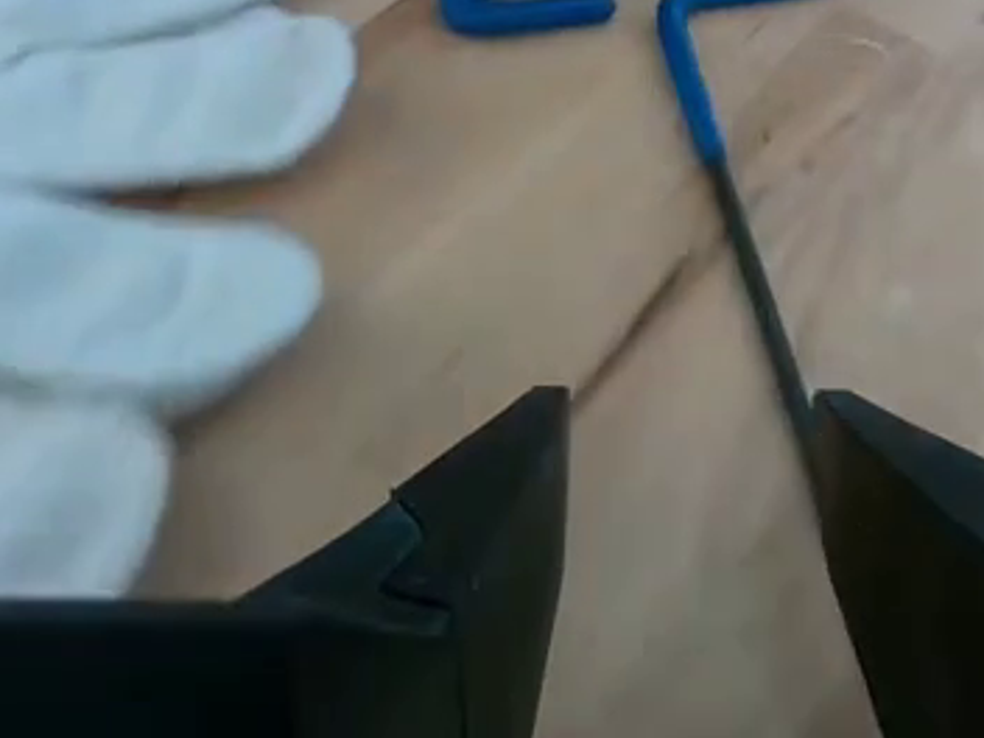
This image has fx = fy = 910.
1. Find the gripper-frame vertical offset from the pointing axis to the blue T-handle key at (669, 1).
Up: 4.6 centimeters.
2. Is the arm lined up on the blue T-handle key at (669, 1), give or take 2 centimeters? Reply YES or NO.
NO.
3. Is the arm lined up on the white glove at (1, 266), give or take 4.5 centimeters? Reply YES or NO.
NO.
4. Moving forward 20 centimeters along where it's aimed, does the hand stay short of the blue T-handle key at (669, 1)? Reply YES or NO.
NO.
